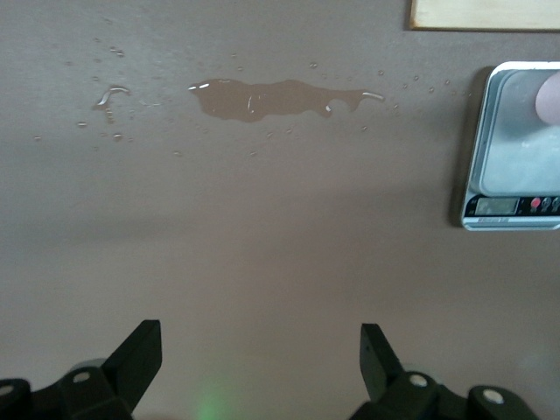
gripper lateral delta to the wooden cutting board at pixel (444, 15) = Right: 18.4 cm.
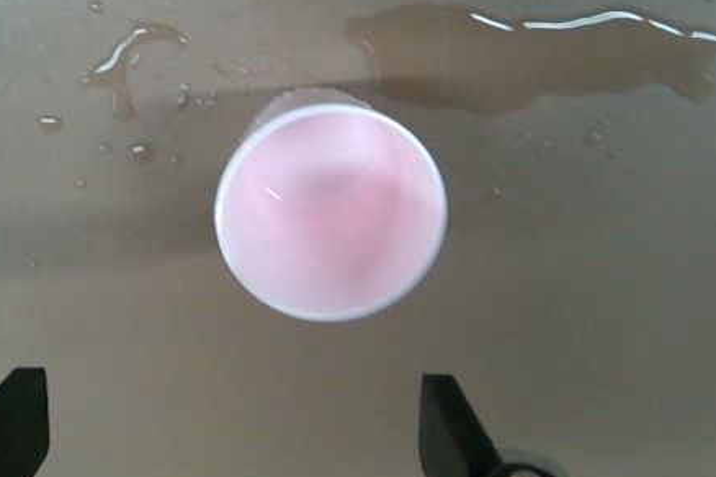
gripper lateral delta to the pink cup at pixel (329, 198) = Right: 3.5 cm.
